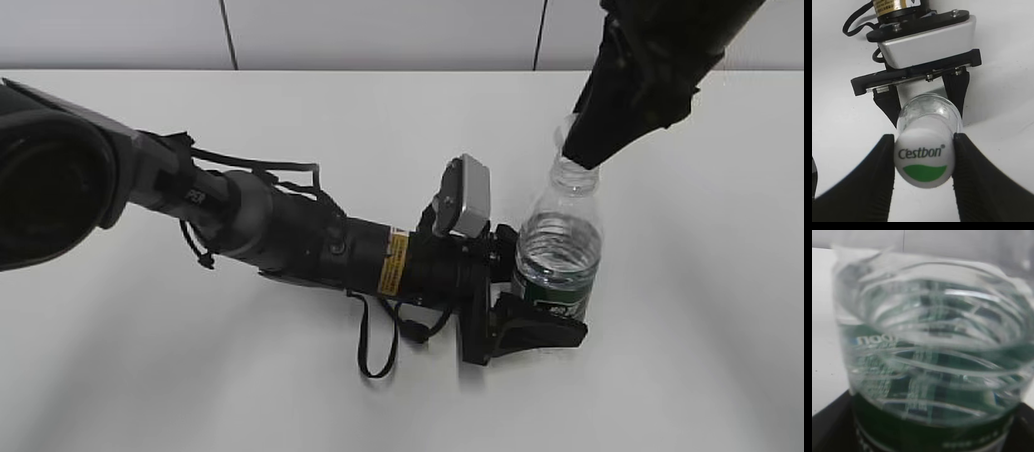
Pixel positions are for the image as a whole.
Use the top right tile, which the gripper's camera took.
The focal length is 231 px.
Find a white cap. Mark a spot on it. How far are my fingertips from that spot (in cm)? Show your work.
Where the fingertips would meet: pixel (924, 152), depth ≈ 12.1 cm
White cap: pixel (924, 160), depth ≈ 10.7 cm
Ahead = object depth - fingertip depth = 10.7 - 12.1 = -1.4 cm
Right of the fingertips ≈ 0.0 cm
Down from the fingertips ≈ 0.1 cm
Distance = √(ahead² + right² + down²) = √((-1.4)² + 0.0² + 0.1²) = 1.4 cm
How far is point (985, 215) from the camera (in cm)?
6.3
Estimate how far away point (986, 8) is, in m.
0.292
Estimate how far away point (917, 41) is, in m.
0.163
